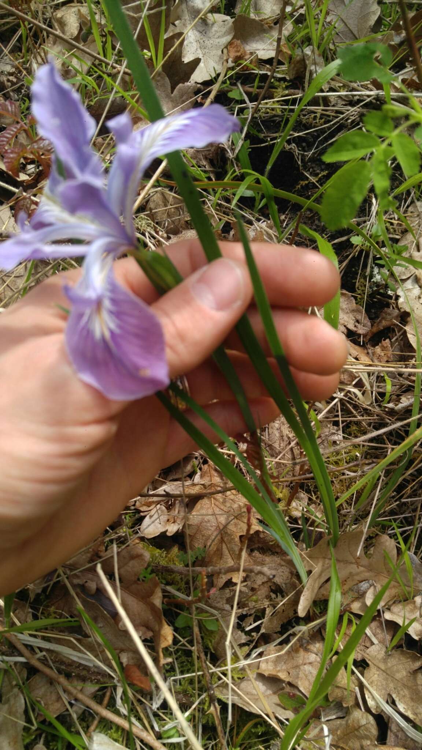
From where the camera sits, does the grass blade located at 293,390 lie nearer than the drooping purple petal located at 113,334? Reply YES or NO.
NO

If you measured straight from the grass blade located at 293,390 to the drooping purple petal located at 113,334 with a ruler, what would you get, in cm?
8.4

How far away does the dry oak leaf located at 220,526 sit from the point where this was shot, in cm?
33.8

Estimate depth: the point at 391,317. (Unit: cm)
38.0

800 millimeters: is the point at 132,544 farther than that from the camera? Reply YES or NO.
NO

